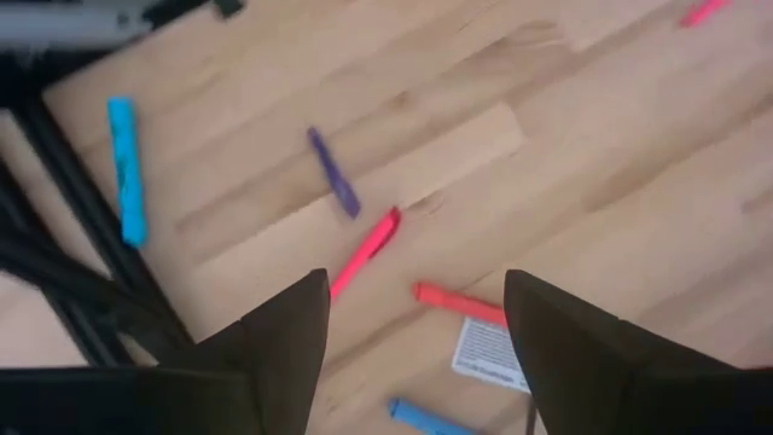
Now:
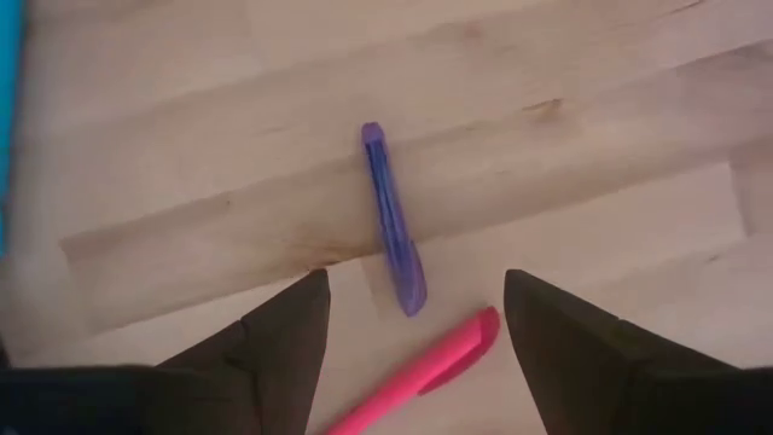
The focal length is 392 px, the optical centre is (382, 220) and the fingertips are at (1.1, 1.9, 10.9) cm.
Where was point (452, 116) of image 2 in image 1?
[351, 114]
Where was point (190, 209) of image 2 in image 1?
[230, 193]
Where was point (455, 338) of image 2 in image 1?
[381, 226]
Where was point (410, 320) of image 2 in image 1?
[355, 222]
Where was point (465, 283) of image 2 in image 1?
[379, 197]
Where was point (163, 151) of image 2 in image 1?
[211, 167]
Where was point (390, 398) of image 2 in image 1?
[354, 264]
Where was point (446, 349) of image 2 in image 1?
[377, 233]
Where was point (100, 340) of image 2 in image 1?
[201, 269]
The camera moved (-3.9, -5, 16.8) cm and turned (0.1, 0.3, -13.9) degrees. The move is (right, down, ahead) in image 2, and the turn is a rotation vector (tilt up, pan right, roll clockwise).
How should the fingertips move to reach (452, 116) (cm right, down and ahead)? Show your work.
Match in image 1: (351, 114)
Lens distortion: small
With the camera's turn undone = (351, 114) rotated by (-0.1, -0.3, 13.9) degrees = (375, 110)
Disparity in x = 375 − 452 = -77 px
Pixels from centre = 375 − 382 = -7 px
Depth = (focal length × move right − pixels from centre × move ahead) / disparity = (392 × (-3.9) − (-7) × 16.8) / (-77) = (-1528.8 − (-117.6)) / (-77) = -1411.2 / (-77) = 18.3 cm
Right of the camera = (x − centre x) × depth / focal length = (452 − 382) × 18.3 / 392 = 3.3 cm
Down from the camera = (y − centre y) × depth / focal length = (116 − 220) × 18.3 / 392 = -4.9 cm
From the fingertips = (right, down, depth) − fingertips = (3.3, -4.9, 18.3) − (1.1, 1.9, 10.9) = (2.2, -6.8, 7.4) cm
Would closing now pinch that exact spot? no
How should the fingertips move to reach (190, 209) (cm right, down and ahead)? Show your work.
Match in image 1: (230, 193)
Lens distortion: small
With the camera's turn undone = (230, 193) rotated by (-0.1, -0.3, 13.9) degrees = (239, 158)
Disparity in y = 158 − 209 = -51 px
Pixels from centre = 158 − 220 = -62 px
Depth = (focal length × move down − pixels from centre × move ahead) / disparity = (392 × (-5) − (-62) × 16.8) / (-51) = (-1960 − (-1041.6)) / (-51) = -918.4 / (-51) = 18.0 cm
Right of the camera = (x − centre x) × depth / focal length = (190 − 382) × 18.0 / 392 = -8.8 cm
Down from the camera = (y − centre y) × depth / focal length = (209 − 220) × 18.0 / 392 = -0.5 cm
From the fingertips = (right, down, depth) − fingertips = (-8.8, -0.5, 18.0) − (1.1, 1.9, 10.9) = (-9.9, -2.4, 7.1) cm
Would closing now pinch that exact spot? no
